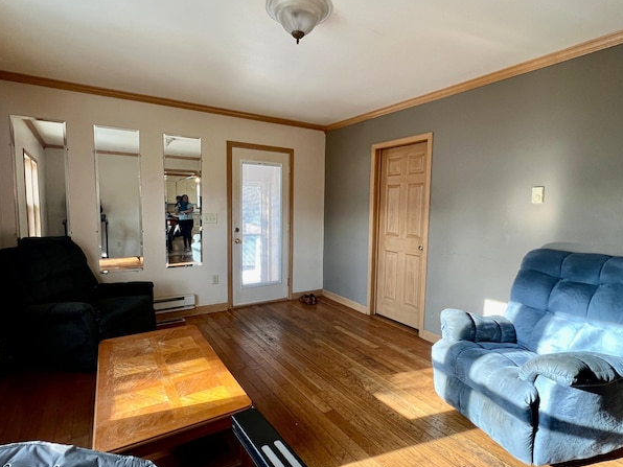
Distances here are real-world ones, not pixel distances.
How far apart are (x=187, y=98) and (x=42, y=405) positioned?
2.97 meters

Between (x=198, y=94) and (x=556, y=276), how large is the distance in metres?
3.51

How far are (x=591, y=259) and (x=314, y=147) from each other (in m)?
3.51

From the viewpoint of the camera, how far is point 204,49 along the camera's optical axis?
2483 mm

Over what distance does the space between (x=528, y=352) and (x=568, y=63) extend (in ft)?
6.59

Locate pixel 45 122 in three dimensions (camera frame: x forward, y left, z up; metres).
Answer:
(3.25, 2.49, 1.04)

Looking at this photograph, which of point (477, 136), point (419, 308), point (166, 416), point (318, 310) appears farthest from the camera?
point (318, 310)

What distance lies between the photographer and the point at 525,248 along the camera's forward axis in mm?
2659

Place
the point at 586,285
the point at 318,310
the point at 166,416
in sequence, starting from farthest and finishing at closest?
the point at 318,310
the point at 586,285
the point at 166,416

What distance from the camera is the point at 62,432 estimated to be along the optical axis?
2.01m

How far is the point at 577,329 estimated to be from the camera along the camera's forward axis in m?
2.05

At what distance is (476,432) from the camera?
6.69 ft

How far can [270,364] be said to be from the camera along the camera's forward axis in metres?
2.89

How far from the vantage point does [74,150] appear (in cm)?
336

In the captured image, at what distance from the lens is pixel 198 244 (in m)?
4.09

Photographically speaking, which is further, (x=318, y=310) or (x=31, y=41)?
(x=318, y=310)

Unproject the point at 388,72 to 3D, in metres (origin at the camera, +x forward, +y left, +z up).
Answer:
(2.86, -0.64, 1.34)

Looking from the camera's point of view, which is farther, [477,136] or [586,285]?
[477,136]

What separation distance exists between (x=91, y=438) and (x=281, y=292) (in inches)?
116

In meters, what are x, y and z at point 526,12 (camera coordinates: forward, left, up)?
(1.94, -1.22, 1.25)

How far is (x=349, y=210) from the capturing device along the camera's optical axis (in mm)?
4517

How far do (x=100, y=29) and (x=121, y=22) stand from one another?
21 cm

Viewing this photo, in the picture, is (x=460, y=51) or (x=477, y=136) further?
(x=477, y=136)
